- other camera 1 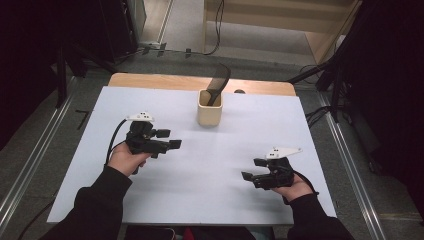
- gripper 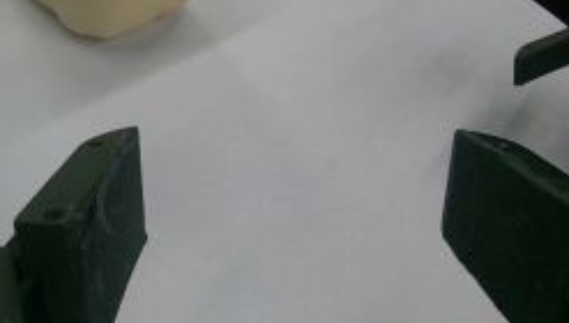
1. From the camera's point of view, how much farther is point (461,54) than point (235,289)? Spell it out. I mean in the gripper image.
eighteen centimetres
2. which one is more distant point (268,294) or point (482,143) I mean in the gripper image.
point (268,294)
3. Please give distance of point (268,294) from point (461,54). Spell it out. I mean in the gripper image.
twenty-six centimetres
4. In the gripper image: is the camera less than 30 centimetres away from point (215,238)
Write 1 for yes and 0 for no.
1
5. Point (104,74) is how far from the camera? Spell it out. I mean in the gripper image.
twenty-three centimetres
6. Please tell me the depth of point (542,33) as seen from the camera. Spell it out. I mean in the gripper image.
forty-six centimetres
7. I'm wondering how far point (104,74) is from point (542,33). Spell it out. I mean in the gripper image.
forty centimetres
